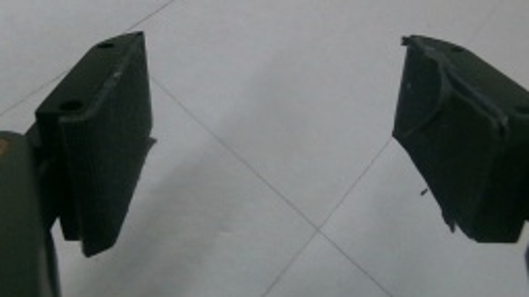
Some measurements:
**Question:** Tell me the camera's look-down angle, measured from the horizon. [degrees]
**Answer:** 63

